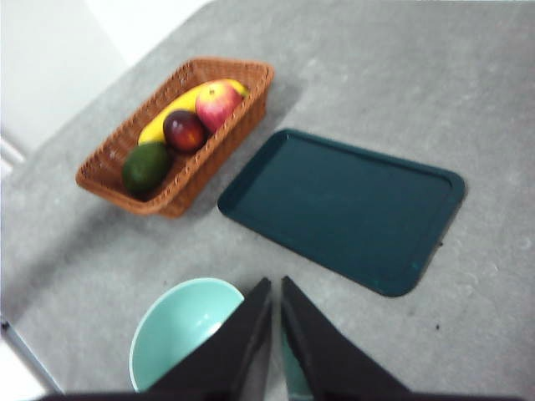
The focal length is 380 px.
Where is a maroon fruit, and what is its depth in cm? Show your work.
Pixel: (183, 129)
Edge pixels: (170, 145), (198, 117)
Apparent size = sqrt((198 - 170)^2 + (145 - 117)^2) = 40 px
Real size: about 5.7 cm
Distance from the camera = focal length * real size / apparent size = 380 * 5.7 / 40 = 54.1 cm
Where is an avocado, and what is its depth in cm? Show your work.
Pixel: (147, 168)
Edge pixels: (123, 184), (167, 151)
Apparent size = sqrt((167 - 123)^2 + (184 - 151)^2) = 55 px
Real size: about 7.5 cm
Distance from the camera = focal length * real size / apparent size = 380 * 7.5 / 55 = 51.8 cm
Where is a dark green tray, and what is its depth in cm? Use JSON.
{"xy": [347, 210], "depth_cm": 43.3}
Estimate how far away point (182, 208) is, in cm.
50.7
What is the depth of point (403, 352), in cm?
33.2
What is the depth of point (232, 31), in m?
0.796
